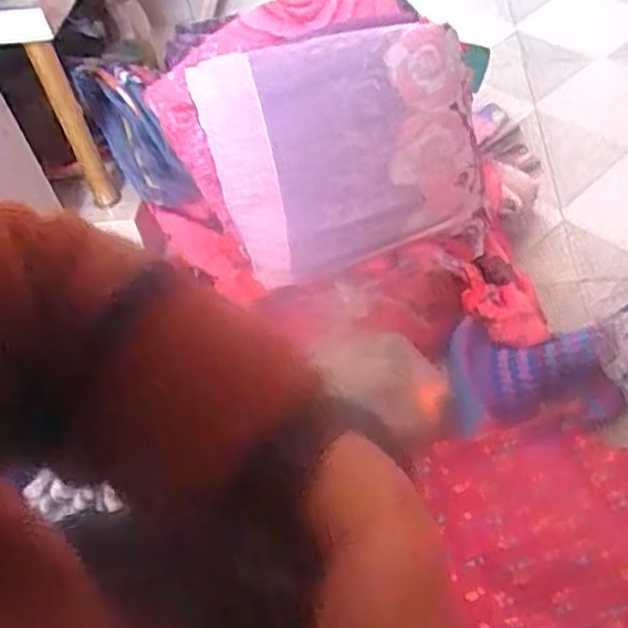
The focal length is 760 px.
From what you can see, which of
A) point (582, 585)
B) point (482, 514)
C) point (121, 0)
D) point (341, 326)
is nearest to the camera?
point (582, 585)

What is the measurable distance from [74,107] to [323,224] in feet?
1.25

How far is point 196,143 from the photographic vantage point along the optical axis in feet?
3.61

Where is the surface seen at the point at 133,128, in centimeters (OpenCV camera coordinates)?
(-25.9, -27.0, 117.6)

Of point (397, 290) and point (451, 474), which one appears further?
point (397, 290)

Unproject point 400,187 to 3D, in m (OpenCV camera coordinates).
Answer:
(0.118, -0.168, 1.018)

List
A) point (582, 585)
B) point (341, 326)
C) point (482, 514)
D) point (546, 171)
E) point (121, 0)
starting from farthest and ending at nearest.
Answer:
point (121, 0)
point (546, 171)
point (341, 326)
point (482, 514)
point (582, 585)

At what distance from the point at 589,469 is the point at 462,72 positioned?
545 mm

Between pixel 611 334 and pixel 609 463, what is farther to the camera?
pixel 611 334

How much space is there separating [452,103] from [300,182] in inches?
8.93

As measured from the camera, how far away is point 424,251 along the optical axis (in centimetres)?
103.2

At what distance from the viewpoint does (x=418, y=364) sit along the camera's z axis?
933 mm

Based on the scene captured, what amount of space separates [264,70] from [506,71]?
664 mm

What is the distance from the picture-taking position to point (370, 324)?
1014mm

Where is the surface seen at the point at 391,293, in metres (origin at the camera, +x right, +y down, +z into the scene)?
(0.107, -0.027, 1.028)

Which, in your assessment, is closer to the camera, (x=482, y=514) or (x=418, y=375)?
(x=482, y=514)

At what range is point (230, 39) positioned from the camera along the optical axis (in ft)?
3.66

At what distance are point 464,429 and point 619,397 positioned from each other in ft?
0.65

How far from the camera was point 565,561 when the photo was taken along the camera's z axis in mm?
760

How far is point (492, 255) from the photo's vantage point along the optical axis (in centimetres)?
107.9

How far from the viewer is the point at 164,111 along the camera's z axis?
1163mm

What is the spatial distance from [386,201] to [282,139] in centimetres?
15.5

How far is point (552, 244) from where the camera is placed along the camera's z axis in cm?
115.3
